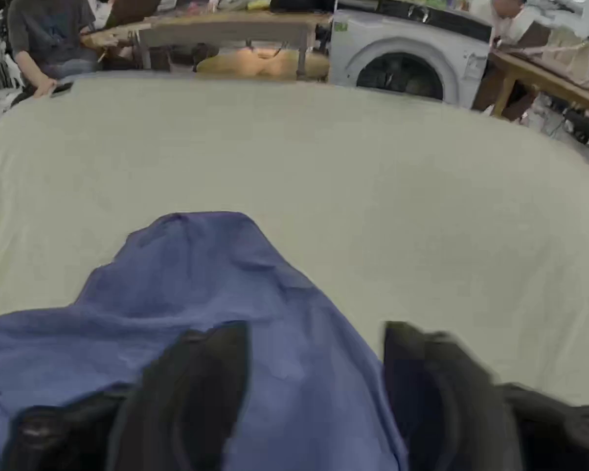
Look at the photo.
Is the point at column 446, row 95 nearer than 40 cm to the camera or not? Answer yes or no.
No
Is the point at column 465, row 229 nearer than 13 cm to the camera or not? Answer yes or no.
No
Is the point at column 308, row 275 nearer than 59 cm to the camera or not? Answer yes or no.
Yes
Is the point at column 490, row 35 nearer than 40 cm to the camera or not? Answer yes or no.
No
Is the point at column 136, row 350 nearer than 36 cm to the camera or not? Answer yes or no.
Yes
